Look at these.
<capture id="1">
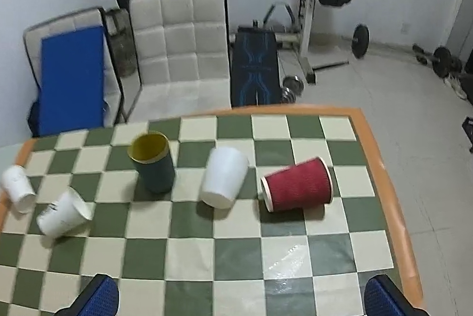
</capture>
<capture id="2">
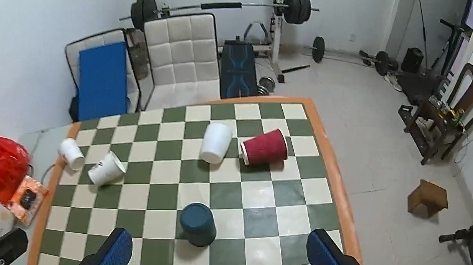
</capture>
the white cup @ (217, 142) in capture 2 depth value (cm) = 64.4
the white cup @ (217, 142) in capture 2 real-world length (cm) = 12.1
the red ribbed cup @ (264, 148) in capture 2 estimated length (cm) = 12.4
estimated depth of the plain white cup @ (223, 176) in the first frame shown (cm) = 48.7
